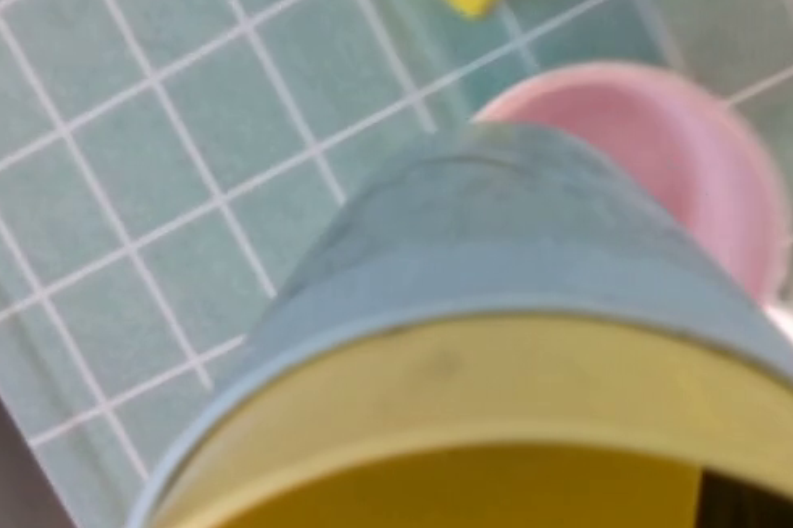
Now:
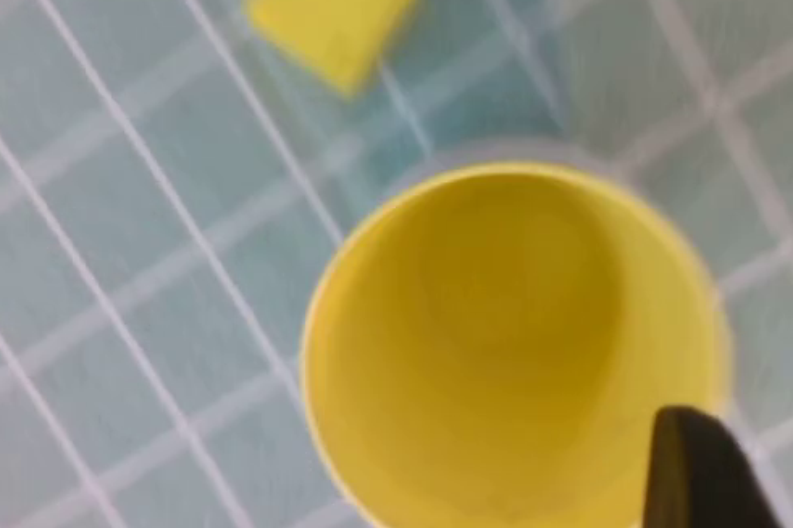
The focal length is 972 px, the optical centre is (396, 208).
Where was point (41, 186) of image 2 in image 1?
[165, 79]
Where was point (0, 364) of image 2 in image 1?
[116, 246]
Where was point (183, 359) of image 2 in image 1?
[286, 257]
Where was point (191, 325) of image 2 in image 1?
[296, 225]
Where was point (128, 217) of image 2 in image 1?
[245, 117]
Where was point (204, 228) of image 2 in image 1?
[316, 134]
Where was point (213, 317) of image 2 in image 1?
[318, 219]
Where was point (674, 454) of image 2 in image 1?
on the gripper
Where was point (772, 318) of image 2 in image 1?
out of view
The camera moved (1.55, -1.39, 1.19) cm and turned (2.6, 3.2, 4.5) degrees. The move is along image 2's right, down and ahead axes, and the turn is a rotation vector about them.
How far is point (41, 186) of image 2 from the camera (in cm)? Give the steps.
Same point in image 1: (165, 79)
Lens distortion: small
With the camera's turn undone = (165, 79) rotated by (-2.6, -3.2, -4.5) degrees = (100, 143)
Parallax in x = 100 − 41 = 59 px
Pixels from centre = 100 − 396 = -296 px
Depth = (focal length × move right − pixels from centre × move ahead) / parallax = (972 × 1.55 − (-296) × 1.19) / 59 = (1506.6 − (-352.24)) / 59 = 1858.84 / 59 = 31.5 cm
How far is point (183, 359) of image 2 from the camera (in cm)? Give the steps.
Same point in image 1: (286, 257)
Lens distortion: small
With the camera's turn undone = (286, 257) rotated by (-2.6, -3.2, -4.5) degrees = (236, 313)
Parallax in x = 236 − 183 = 53 px
Pixels from centre = 236 − 396 = -160 px
Depth = (focal length × move right − pixels from centre × move ahead) / parallax = (972 × 1.55 − (-160) × 1.19) / 53 = (1506.6 − (-190.4)) / 53 = 1697 / 53 = 32.0 cm
